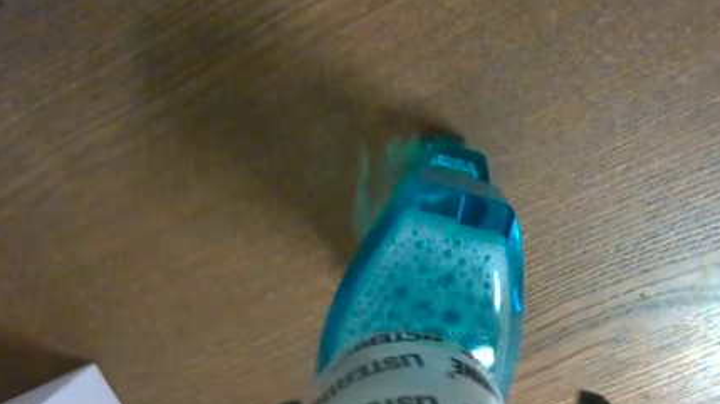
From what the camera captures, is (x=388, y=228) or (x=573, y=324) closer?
(x=388, y=228)

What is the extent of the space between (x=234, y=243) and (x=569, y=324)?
152mm

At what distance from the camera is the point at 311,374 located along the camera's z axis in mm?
252

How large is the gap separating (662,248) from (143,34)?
0.23m

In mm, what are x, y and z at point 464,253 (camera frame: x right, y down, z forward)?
(18, 9, 94)

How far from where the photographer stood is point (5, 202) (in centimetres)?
25.9

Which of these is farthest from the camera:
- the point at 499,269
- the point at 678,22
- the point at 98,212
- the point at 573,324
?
the point at 98,212

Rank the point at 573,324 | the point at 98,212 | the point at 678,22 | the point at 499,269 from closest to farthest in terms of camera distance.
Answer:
1. the point at 499,269
2. the point at 678,22
3. the point at 573,324
4. the point at 98,212

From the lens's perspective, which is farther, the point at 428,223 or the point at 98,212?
the point at 98,212

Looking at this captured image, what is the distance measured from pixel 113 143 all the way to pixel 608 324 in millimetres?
228

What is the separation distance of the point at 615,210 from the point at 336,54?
5.17 inches

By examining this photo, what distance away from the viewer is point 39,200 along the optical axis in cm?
25.6

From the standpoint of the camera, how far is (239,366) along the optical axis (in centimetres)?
25.7

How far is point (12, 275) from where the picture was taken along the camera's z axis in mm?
265

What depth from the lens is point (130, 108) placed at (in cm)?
24.2

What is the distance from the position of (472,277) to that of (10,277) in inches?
9.79

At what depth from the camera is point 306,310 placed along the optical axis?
247 millimetres

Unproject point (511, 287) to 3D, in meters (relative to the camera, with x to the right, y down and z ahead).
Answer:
(0.028, 0.016, 0.097)

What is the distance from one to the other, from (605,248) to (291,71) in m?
0.15

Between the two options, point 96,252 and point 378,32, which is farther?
point 96,252

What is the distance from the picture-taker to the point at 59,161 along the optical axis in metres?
0.25

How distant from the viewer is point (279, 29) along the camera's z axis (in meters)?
0.23

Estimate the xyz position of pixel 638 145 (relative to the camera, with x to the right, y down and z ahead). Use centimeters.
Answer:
(11.3, -2.3, 21.1)
